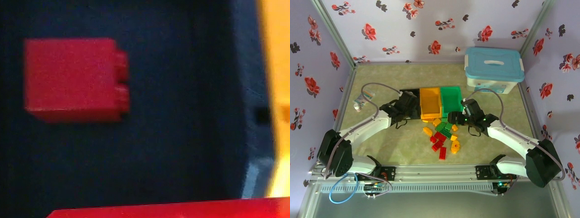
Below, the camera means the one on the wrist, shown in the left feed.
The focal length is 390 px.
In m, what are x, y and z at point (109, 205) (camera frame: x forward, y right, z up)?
(0.197, -0.018, -0.049)

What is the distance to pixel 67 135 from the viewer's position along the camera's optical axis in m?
0.20

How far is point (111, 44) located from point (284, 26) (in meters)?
0.08

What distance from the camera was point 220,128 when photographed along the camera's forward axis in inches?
6.66

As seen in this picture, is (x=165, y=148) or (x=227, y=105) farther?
(x=165, y=148)

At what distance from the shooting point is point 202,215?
81 millimetres

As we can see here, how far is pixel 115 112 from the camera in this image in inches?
7.23

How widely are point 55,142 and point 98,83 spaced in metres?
0.04

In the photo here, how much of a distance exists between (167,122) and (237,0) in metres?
0.08

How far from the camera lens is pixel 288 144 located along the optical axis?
12.8 cm

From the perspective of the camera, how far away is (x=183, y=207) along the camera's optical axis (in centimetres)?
8.8

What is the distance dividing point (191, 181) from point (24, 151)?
8.6 centimetres

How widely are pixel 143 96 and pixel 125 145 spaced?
0.090ft

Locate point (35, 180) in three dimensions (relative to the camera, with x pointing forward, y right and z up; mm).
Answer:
(198, -54, -36)

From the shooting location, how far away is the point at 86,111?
0.589 ft

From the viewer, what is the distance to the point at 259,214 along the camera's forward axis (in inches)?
3.10

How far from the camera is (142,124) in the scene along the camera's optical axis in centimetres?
20.6

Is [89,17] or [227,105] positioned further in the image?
[89,17]

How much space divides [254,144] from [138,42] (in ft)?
0.35

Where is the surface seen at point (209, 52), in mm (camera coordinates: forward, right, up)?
(178, 29, 26)
